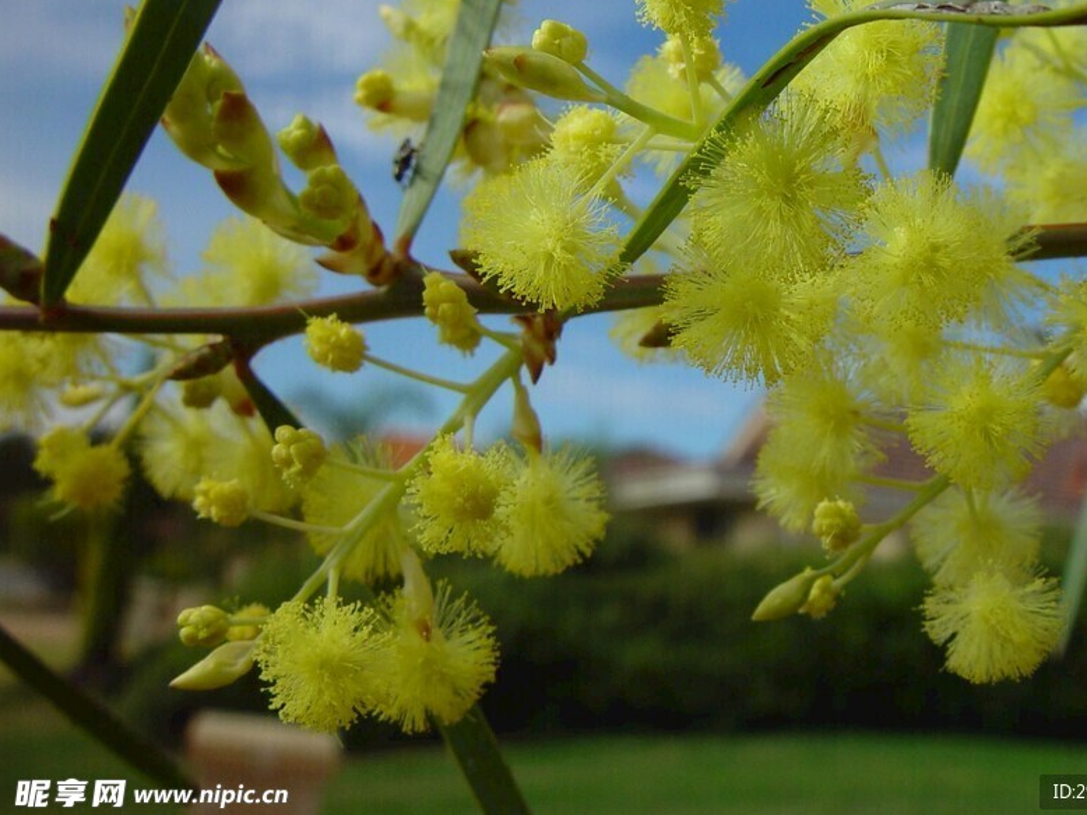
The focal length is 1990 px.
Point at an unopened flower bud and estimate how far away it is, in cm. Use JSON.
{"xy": [540, 73], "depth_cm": 15.7}
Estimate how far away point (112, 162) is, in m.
0.16
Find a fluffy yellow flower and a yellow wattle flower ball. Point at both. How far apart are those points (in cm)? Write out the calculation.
Fluffy yellow flower: pixel (932, 252), depth ≈ 15.7 cm
Yellow wattle flower ball: pixel (871, 59), depth ≈ 16.1 cm
Difference in the image plane ≈ 1.6 cm
Depth difference = 16.1 − 15.7 = 0.4 cm
Distance = √(difference in the image plane² + depth difference²) = √(1.6² + 0.4²) = 1.6 cm
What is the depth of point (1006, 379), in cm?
16.8
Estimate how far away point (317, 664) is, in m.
0.16
